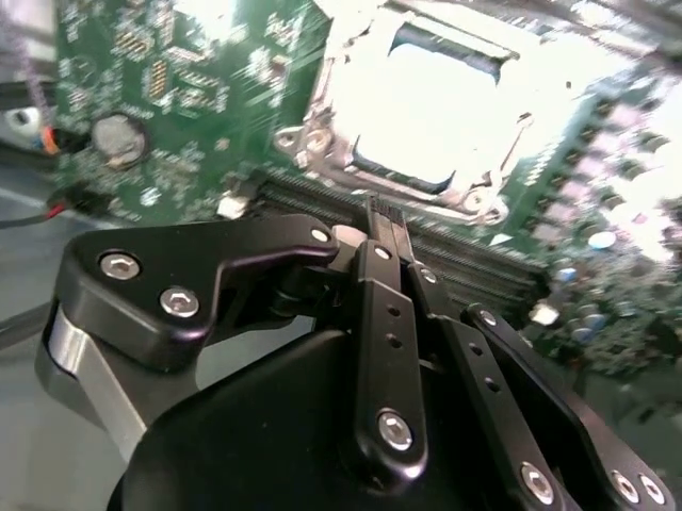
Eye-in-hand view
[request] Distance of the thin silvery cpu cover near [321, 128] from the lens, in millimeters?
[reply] 164 millimeters
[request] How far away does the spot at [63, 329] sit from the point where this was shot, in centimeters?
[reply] 7.2 centimeters
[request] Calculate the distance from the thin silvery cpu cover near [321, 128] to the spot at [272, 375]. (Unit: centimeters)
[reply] 11.5 centimeters
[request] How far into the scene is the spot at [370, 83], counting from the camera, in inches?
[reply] 6.0 inches
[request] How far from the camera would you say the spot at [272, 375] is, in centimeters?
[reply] 7.3 centimeters
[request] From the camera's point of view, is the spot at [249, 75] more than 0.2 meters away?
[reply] No
